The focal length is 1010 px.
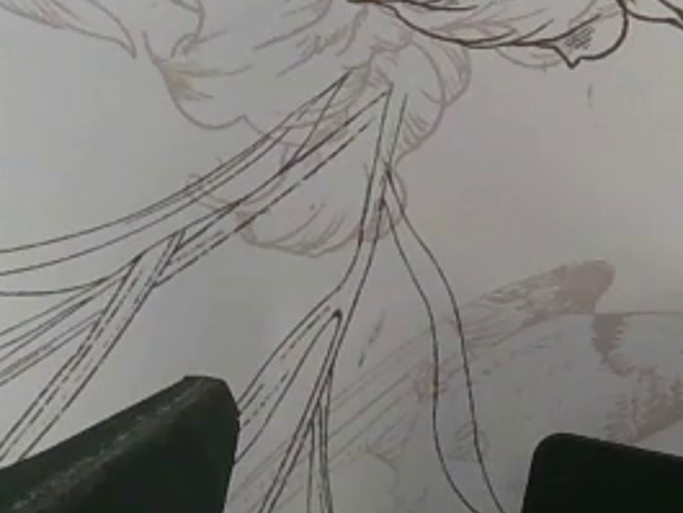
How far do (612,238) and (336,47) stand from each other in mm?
60

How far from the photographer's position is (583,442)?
0.511 feet

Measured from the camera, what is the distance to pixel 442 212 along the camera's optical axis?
176 millimetres

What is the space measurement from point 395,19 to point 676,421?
87 mm

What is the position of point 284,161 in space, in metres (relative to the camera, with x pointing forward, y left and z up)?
(0.183, 0.009, 0.017)

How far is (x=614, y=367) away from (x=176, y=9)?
10.2cm

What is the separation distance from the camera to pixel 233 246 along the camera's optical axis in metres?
0.18

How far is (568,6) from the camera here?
17.8cm

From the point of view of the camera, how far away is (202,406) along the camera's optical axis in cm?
14.4

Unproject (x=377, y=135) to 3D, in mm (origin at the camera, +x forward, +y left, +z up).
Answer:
(181, -7, 21)

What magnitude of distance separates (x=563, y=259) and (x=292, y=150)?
0.05m

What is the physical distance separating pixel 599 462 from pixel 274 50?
0.09 meters

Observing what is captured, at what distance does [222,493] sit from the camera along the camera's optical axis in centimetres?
15.1

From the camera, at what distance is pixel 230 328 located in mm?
179

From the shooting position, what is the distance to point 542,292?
0.17m

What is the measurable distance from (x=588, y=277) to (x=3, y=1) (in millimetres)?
119

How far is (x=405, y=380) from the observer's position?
171mm

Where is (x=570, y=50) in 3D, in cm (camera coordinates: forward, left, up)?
(17.7, -4.1, 3.7)
